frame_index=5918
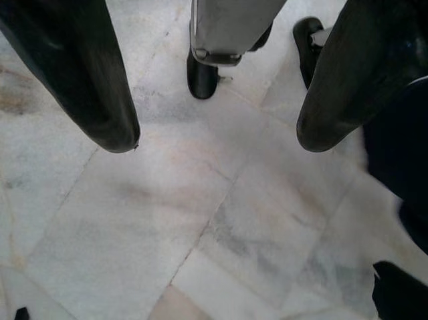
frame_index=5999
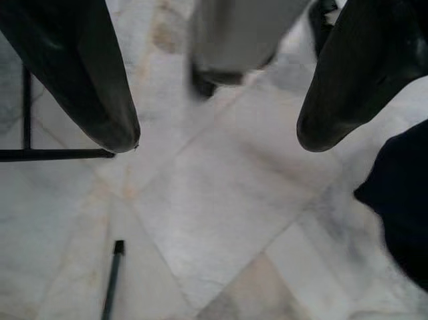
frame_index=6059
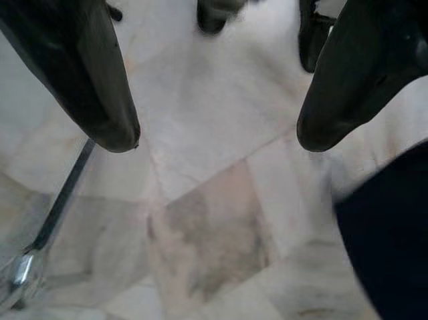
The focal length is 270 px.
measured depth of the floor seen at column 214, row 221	69 cm
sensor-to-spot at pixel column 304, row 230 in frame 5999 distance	66 cm
